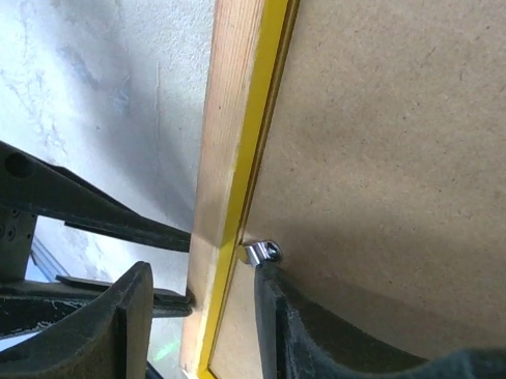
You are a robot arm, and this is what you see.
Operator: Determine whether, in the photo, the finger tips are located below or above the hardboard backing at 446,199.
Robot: below
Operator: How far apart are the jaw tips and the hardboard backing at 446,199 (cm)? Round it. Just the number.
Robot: 8
